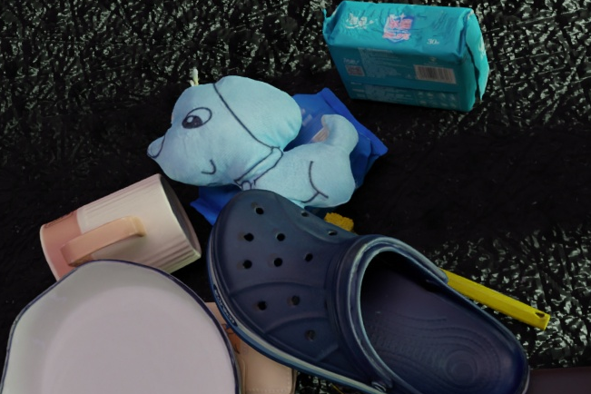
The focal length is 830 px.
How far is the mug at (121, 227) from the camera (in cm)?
68.0
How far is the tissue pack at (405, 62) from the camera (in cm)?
70.2
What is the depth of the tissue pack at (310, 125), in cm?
70.5
